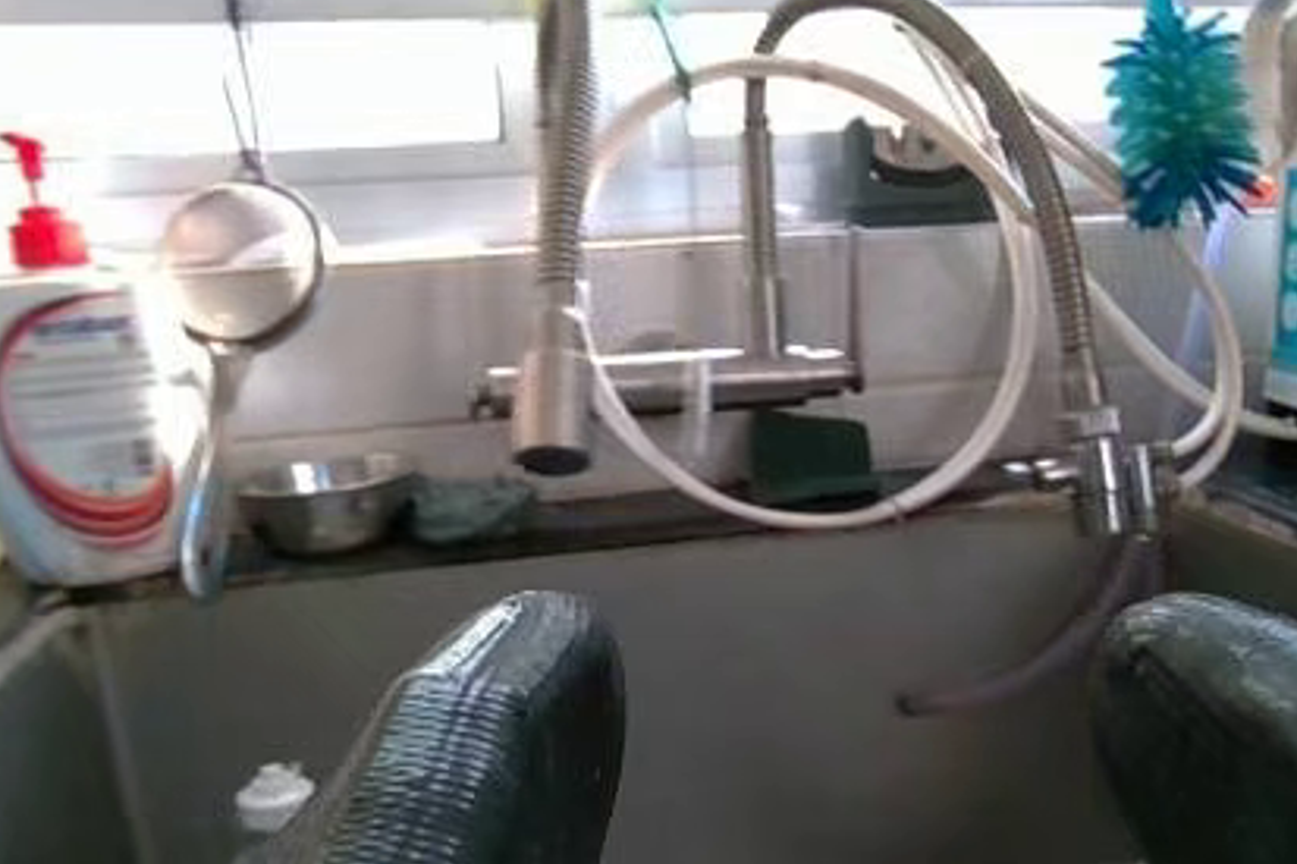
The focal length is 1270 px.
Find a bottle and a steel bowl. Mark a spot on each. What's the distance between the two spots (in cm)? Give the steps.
Bottle: at (73, 375), depth ≈ 51.8 cm
Steel bowl: at (340, 504), depth ≈ 56.0 cm
Difference across the image ≈ 10.9 cm
Depth difference = 56.0 - 51.8 = 4.2 cm
Straight-line distance = √(difference across the image² + depth difference²) = √(10.9² + 4.2²) = 11.7 cm
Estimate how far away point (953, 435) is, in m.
0.672
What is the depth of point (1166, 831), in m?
0.094
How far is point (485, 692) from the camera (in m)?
0.076
